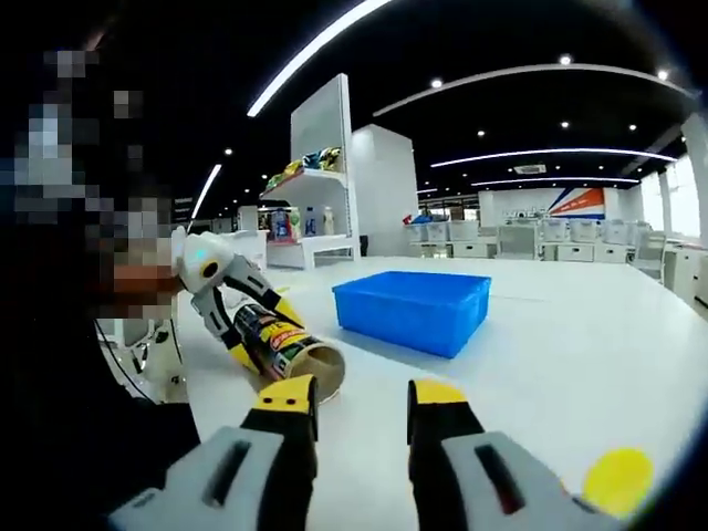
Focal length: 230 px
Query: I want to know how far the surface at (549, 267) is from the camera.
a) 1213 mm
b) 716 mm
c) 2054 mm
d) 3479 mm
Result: b
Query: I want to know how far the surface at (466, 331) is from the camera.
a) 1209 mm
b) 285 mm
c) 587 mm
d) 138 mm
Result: b
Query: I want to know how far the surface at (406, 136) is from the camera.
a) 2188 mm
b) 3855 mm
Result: b
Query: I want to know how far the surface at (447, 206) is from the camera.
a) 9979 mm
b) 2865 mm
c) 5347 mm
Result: c
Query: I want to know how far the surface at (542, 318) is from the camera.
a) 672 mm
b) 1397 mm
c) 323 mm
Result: c
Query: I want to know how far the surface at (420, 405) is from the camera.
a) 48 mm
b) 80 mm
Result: b
